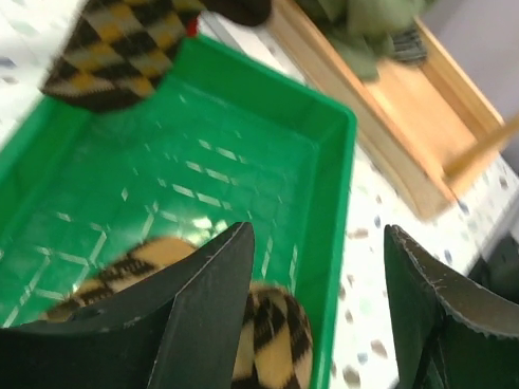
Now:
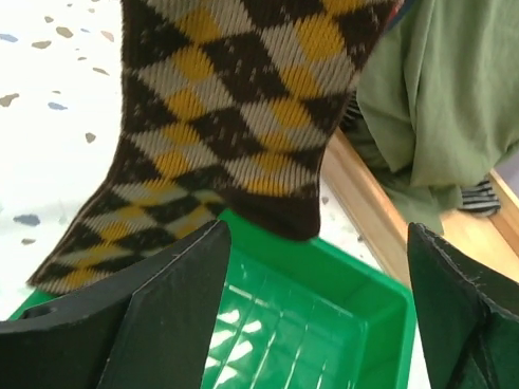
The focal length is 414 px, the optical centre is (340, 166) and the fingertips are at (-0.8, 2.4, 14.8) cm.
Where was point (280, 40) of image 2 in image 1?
out of view
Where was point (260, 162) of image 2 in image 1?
out of view
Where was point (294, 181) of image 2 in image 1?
out of view
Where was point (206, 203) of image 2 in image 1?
[178, 11]
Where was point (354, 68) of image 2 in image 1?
out of view
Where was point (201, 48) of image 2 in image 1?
out of view
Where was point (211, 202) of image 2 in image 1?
[183, 10]
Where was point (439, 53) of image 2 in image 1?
out of view
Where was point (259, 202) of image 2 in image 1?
out of view
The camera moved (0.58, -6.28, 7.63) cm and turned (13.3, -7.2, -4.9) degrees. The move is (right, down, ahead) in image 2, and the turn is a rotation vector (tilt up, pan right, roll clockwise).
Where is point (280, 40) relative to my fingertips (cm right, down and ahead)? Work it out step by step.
Match in image 1: out of view, so can't triangulate
Depth: about 13.0 cm
Right of the camera = (x - centre x) * depth / focal length = (280 - 340) * 13.0 / 414 = -1.9 cm
Down from the camera = (y - centre y) * depth / focal length = (40 - 166) * 13.0 / 414 = -4.0 cm
From the fingertips = (right, down, depth) - fingertips = (-1.9, -4.0, 13.0) - (-0.8, 2.4, 14.8) = (-1.1, -6.4, -1.8) cm
Is that point where the fingertips would close? no
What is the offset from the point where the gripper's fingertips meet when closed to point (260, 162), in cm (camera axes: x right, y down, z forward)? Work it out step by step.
Match in image 1: out of view, so can't triangulate
Depth: about 16.2 cm
Right of the camera = (x - centre x) * depth / focal length = (260 - 340) * 16.2 / 414 = -3.1 cm
Down from the camera = (y - centre y) * depth / focal length = (162 - 166) * 16.2 / 414 = -0.2 cm
From the fingertips = (right, down, depth) - fingertips = (-3.1, -0.2, 16.2) - (-0.8, 2.4, 14.8) = (-2.3, -2.6, 1.4) cm
Is that point where the fingertips would close? no
